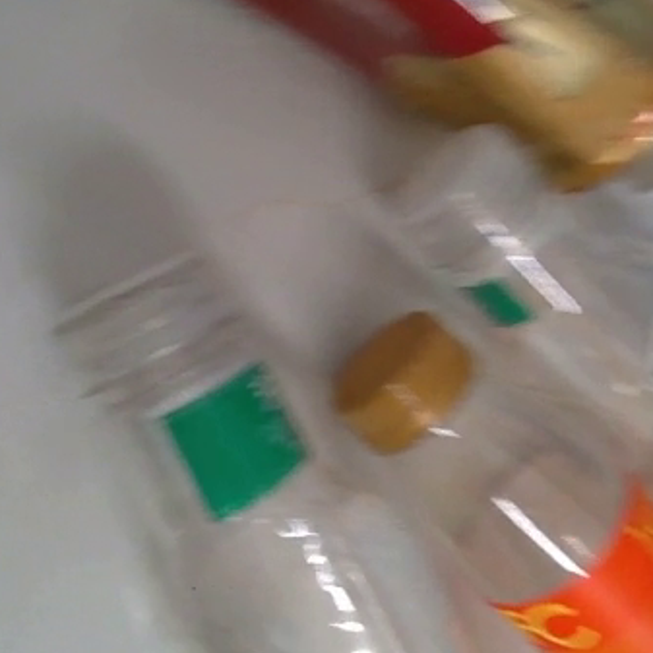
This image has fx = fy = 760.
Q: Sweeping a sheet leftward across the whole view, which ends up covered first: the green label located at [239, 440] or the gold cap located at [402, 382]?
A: The gold cap.
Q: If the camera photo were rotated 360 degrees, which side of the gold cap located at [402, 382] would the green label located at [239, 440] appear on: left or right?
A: Left.
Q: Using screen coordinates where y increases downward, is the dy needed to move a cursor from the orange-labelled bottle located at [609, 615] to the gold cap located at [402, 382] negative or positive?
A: Negative.
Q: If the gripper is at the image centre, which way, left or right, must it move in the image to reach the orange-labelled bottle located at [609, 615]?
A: Right.
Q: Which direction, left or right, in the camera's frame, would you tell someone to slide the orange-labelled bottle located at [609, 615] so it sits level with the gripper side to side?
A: Left.
